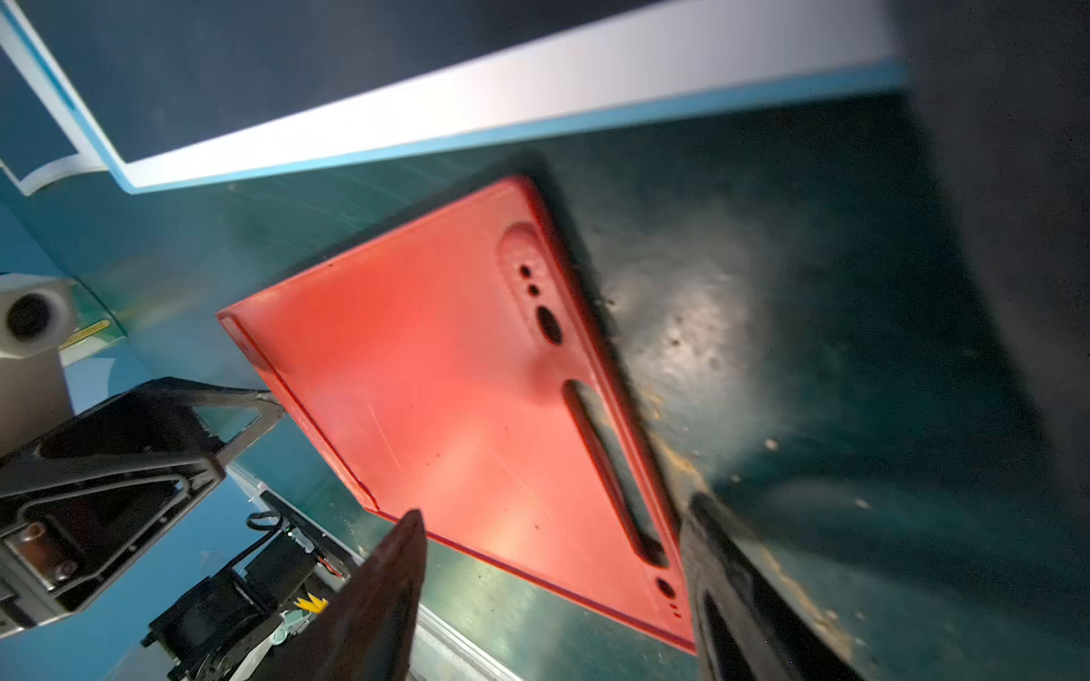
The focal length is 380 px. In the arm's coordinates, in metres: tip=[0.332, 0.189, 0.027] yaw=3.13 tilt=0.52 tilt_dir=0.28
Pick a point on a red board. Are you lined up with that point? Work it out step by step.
Red board: at (447, 384)
Where the gripper would land: (575, 486)
Error right in the image ~ -0.043 m
Error up in the image ~ 0.017 m
Image right, in the arm's axes = (cos(yaw), sin(yaw)) = (cos(3.13), sin(3.13)) = (-1.000, 0.012)
Image up, in the arm's axes = (-sin(yaw), cos(yaw)) = (-0.012, -1.000)
Move = error right * image right + error up * image up = -0.043 * (-1.000, 0.012) + 0.017 * (-0.012, -1.000) = (0.043, -0.018) m
Goal = tip + move = (0.332, 0.189) + (0.043, -0.018) = (0.375, 0.171) m
Distance to move = sqrt(0.043**2 + (-0.018)**2) = 0.047 m
Lined up (within 0.02 m)? 0.047 >= 0.02, so no
